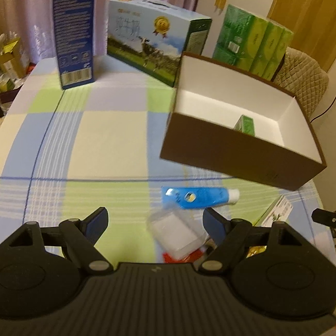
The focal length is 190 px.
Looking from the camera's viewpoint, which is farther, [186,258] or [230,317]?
[186,258]

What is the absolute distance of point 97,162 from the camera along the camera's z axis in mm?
337

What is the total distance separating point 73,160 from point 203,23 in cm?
43.9

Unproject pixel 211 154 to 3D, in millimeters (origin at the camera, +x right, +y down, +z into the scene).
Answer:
(77, -23, 335)

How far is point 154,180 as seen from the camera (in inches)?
13.56

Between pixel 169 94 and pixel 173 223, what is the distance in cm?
33.3

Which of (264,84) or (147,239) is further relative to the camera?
(264,84)

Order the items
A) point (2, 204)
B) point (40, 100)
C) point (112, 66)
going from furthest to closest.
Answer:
point (112, 66) → point (40, 100) → point (2, 204)

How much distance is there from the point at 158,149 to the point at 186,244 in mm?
189

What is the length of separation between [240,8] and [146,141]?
42.3 cm

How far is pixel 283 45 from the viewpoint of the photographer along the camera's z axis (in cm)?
44.5

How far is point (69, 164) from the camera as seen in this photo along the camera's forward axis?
12.69 inches

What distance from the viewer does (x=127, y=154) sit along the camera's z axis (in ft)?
1.180

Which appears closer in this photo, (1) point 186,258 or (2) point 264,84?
(1) point 186,258

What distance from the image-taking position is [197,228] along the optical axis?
1.014ft

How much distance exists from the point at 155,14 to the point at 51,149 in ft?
1.295

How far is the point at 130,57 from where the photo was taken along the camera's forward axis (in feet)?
1.630

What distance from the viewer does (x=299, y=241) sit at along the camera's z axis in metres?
0.069

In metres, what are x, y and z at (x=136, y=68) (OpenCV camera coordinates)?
(-0.093, -0.300, 0.519)

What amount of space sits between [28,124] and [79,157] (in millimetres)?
167

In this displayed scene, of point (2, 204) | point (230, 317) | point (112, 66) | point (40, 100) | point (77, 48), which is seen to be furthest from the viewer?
point (112, 66)

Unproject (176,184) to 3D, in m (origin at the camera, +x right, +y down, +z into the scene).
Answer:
(0.015, 0.030, 0.348)

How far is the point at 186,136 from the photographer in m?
0.307
